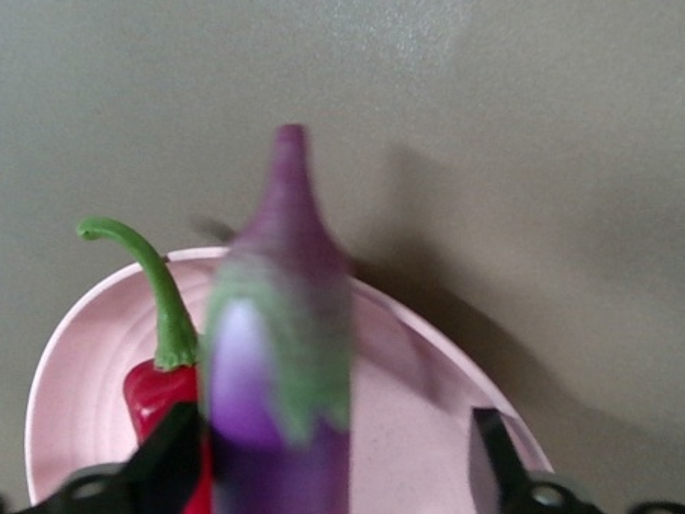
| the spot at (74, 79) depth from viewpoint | 8 in |
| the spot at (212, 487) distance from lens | 6 in |
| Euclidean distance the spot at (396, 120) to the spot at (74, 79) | 5 in |
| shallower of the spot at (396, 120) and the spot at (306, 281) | The spot at (306, 281) |
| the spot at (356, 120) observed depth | 7 in |
